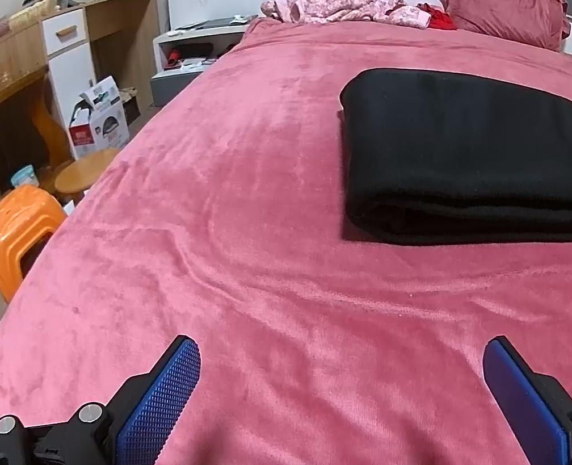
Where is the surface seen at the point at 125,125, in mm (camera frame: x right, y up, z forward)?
(-742, 477, 1424)

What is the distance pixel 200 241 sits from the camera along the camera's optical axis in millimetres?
273

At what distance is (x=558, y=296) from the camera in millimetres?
200

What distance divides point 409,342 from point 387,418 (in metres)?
0.05

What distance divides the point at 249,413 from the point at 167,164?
291 mm

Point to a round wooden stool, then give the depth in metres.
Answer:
(84, 170), 0.926 metres

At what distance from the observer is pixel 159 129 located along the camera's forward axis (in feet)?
1.52

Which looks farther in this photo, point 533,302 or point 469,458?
point 533,302

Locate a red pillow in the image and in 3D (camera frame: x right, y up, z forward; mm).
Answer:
[501, 5], at (985, 1132, 1197)

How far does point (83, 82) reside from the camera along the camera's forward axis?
3.970ft

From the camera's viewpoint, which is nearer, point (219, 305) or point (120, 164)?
point (219, 305)

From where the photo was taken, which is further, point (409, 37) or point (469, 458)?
point (409, 37)

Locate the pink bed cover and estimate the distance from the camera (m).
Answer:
(257,261), 0.252 m

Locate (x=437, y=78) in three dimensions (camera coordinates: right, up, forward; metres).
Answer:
(0.158, 0.170, 0.329)

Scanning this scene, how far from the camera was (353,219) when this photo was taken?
24.6 cm

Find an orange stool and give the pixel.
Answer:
(16, 233)

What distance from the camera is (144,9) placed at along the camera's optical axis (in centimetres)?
166.0

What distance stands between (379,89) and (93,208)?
0.32 meters

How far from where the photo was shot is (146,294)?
238mm

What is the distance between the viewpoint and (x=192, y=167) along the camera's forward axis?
14.23 inches

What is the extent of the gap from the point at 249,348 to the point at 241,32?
1.57 metres
